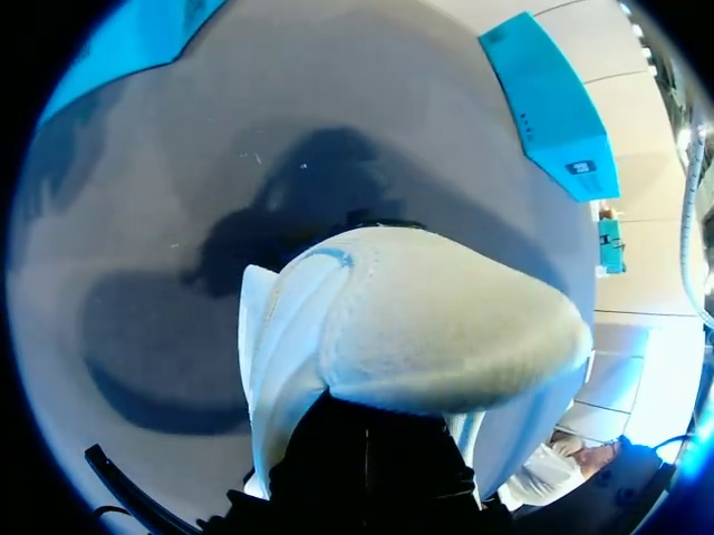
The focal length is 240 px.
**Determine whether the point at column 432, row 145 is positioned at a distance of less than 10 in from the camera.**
yes

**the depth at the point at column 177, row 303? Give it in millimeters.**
approximately 90 mm

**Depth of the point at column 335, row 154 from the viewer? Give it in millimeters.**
approximately 129 mm

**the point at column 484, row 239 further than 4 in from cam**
yes

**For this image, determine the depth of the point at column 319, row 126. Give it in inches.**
approximately 4.9 in

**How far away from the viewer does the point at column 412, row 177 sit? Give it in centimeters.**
approximately 15.6 cm

